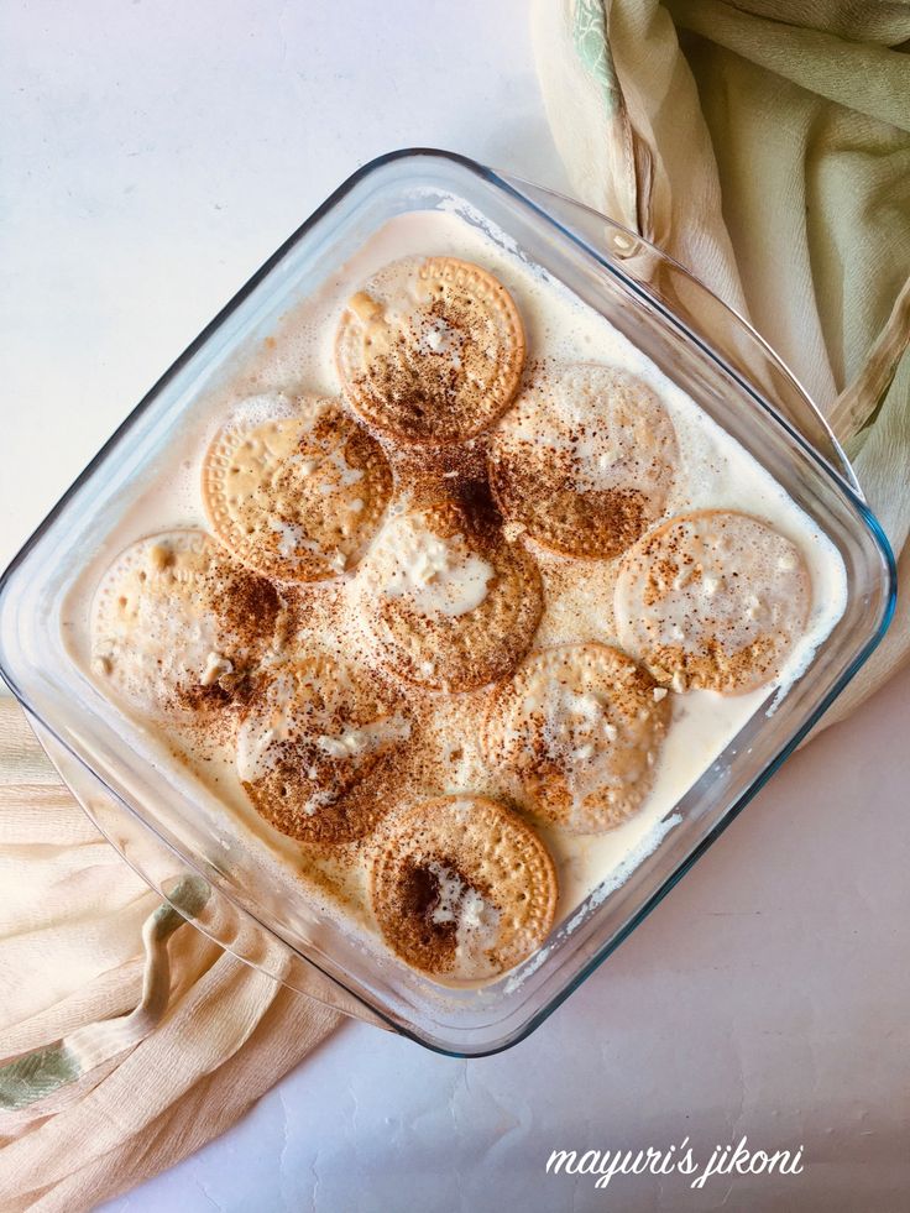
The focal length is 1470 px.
The true length of the glass dish handle at <695, 314>, not its pixel size, is sixteen centimetres.
A grasp on the biscuit with holes at <585, 459> requires a jaw opening of about six centimetres.
The round biscuit at <714, 601> measures six centimetres across.
The camera's distance to the round biscuit at <714, 601> comes out to forty-eight centimetres.
